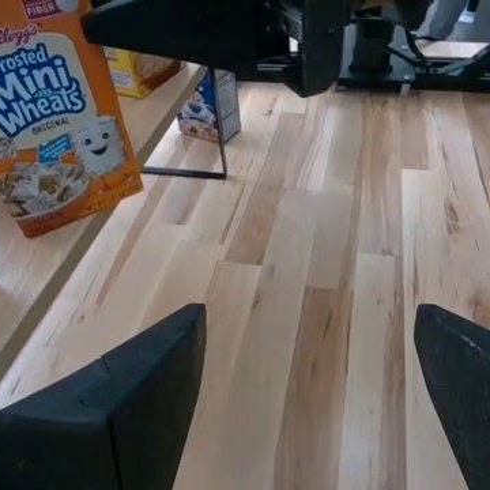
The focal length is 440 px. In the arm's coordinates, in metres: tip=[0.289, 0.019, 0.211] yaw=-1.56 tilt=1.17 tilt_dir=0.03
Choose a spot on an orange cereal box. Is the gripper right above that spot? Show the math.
Orange cereal box: pixel (15, 72)
Going straight down, the gripper lands: below the image
Gap right in the image ≈ -0.124 m
Gap up in the image ≈ 0.126 m
Image right, in the arm's axes = (cos(yaw), sin(yaw)) = (cos(-1.56), sin(-1.56)) = (0.011, -1.000)
Image up, in the arm's axes = (-sin(yaw), cos(yaw)) = (1.000, 0.011)
Move = gap right × image right + gap up × image up = -0.124 × (0.011, -1.000) + 0.126 × (1.000, 0.011) = (0.125, 0.125) m
Target = tip + move = (0.289, 0.019) + (0.125, 0.125) = (0.414, 0.144) m
Distance to move = √(0.125² + 0.125²) = 0.177 m
Lined up (within 0.02 m)? 0.177 ≥ 0.02, so no
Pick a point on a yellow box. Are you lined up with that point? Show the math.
Yellow box: pixel (142, 72)
Going straight down, the gripper lands: below the image
Gap right in the image ≈ -0.119 m
Gap up in the image ≈ 0.281 m
Image right, in the arm's axes = (cos(yaw), sin(yaw)) = (cos(-1.56), sin(-1.56)) = (0.011, -1.000)
Image up, in the arm's axes = (-sin(yaw), cos(yaw)) = (1.000, 0.011)
Move = gap right × image right + gap up × image up = -0.119 × (0.011, -1.000) + 0.281 × (1.000, 0.011) = (0.280, 0.122) m
Target = tip + move = (0.289, 0.019) + (0.280, 0.122) = (0.569, 0.141) m
Distance to move = √(0.280² + 0.122²) = 0.305 m
Lined up (within 0.02 m)? 0.305 ≥ 0.02, so no
